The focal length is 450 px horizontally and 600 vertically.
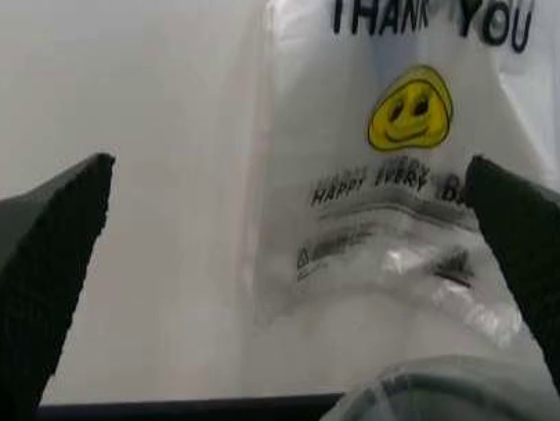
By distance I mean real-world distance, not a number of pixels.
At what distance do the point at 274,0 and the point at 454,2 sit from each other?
0.180 meters

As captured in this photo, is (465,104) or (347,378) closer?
(465,104)

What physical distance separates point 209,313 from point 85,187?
43.3 cm

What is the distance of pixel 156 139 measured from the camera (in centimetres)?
42.6

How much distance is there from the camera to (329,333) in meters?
0.576

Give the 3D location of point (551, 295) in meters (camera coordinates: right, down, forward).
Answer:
(0.056, 0.013, 0.098)

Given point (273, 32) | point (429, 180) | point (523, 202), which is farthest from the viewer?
point (429, 180)

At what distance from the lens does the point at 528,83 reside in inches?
17.01

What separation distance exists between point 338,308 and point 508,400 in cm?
23.2

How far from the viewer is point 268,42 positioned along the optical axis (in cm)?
37.9

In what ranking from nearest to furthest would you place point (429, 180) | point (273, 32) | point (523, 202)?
point (523, 202), point (273, 32), point (429, 180)

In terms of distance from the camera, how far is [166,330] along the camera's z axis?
51.7cm

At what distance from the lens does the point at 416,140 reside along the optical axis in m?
0.484

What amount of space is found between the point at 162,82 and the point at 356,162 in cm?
19.9

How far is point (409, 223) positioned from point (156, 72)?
11.87 inches

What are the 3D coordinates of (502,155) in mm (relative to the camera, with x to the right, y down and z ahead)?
(216, -41, 449)

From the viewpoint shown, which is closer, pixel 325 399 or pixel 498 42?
pixel 498 42

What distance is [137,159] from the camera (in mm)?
430

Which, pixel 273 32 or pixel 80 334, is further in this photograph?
pixel 80 334

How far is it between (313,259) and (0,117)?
325mm

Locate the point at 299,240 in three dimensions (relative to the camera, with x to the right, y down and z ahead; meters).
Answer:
(0.019, 0.022, 0.462)

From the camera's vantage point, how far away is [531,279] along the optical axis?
0.103m

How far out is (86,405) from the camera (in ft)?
1.754
